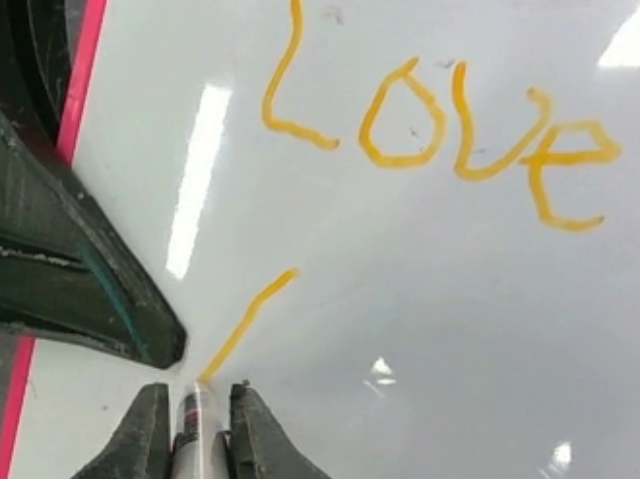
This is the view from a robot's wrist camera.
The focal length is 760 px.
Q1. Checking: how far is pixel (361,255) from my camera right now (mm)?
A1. 194 millimetres

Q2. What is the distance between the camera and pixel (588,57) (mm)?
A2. 174 millimetres

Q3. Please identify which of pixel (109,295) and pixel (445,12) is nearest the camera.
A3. pixel (445,12)

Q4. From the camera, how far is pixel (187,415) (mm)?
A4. 154 millimetres

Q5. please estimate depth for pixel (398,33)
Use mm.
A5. 185 millimetres

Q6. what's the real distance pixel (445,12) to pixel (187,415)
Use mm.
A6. 107 millimetres

